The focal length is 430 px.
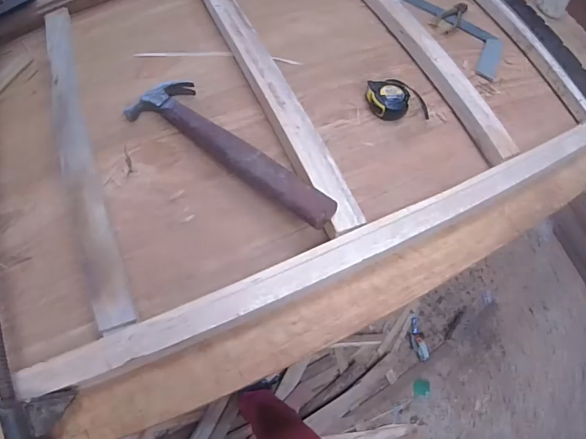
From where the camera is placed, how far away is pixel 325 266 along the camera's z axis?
0.481 meters

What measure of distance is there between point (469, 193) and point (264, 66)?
34.4 cm

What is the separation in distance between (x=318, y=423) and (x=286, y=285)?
3.819ft

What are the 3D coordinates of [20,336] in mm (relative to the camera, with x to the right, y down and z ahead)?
(-340, 144, 445)

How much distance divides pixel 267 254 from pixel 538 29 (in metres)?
0.751

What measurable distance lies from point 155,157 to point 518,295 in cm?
171.0

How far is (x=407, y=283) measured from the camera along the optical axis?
52.8 cm

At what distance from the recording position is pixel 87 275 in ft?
1.489

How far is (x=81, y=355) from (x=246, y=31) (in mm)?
533

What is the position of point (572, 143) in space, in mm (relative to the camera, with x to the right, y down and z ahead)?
(498, -140, 636)

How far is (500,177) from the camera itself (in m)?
0.571

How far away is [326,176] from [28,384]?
1.431ft

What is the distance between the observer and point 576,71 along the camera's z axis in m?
0.698

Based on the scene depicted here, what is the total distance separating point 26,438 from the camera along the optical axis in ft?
1.102

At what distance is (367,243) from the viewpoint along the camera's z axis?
19.45 inches

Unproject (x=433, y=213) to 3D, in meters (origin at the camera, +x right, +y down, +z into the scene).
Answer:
(0.179, -0.009, 0.528)

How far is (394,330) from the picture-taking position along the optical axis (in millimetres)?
1600

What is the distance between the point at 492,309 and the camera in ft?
5.504
